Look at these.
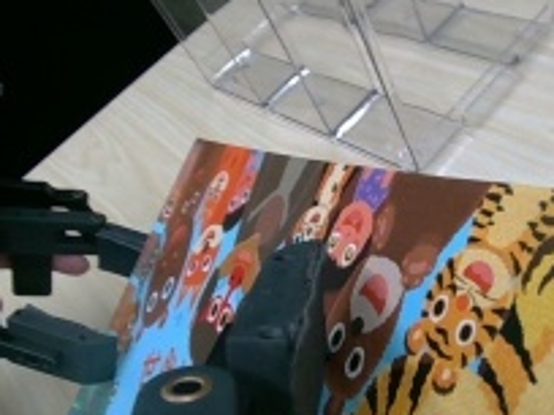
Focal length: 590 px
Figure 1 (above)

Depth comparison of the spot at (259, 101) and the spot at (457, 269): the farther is the spot at (259, 101).
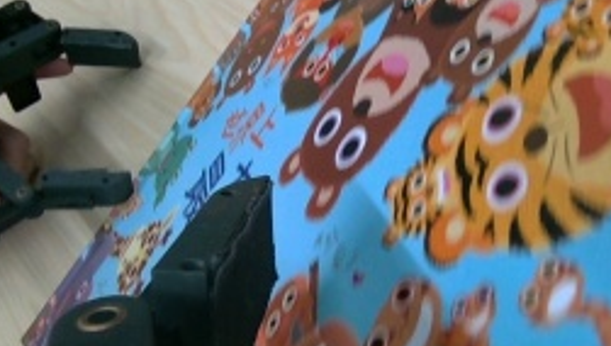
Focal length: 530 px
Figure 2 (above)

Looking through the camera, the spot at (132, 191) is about 284 mm away.
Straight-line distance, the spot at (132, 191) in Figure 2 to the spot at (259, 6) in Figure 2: 116 mm.
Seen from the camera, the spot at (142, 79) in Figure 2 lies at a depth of 337 mm.
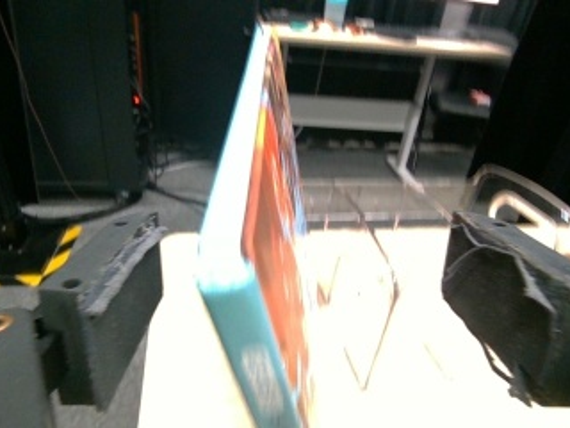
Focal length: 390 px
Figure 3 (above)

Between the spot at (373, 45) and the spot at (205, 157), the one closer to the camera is the spot at (373, 45).
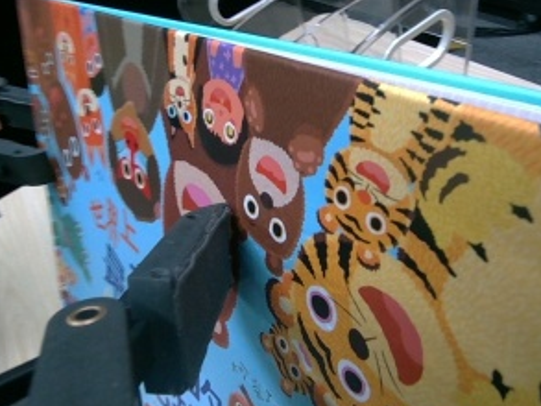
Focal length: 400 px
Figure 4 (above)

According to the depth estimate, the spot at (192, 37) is 95 mm from the camera.
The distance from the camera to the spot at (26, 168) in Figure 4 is 220 mm.
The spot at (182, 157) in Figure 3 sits 2145 mm from the camera.
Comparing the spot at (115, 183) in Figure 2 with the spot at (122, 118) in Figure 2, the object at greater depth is the spot at (122, 118) in Figure 2.
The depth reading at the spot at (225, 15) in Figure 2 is 315 mm.
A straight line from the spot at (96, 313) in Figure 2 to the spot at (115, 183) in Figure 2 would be 215 mm long.
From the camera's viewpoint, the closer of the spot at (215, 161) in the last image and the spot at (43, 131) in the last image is the spot at (215, 161) in the last image.
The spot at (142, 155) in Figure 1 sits 496 mm from the camera.
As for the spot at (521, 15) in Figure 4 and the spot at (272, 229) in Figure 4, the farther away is the spot at (521, 15) in Figure 4.
